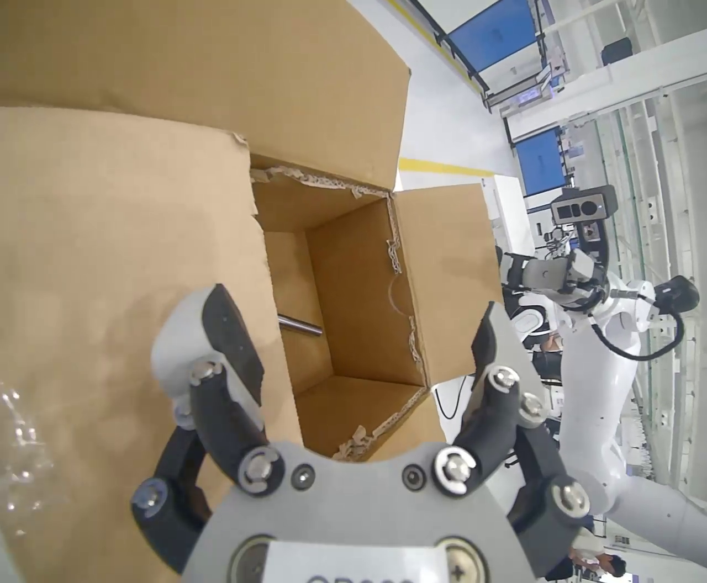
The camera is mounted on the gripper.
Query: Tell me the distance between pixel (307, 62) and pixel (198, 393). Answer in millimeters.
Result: Just about 213 mm.
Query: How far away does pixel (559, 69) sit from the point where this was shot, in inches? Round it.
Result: Estimated at 189 in.
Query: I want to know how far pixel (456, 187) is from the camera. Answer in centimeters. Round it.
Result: Approximately 31 cm.
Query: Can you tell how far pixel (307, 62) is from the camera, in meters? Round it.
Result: It's 0.17 m away.
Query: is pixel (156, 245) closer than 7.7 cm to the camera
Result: no
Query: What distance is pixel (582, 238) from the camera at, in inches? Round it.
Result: That's 13 in.
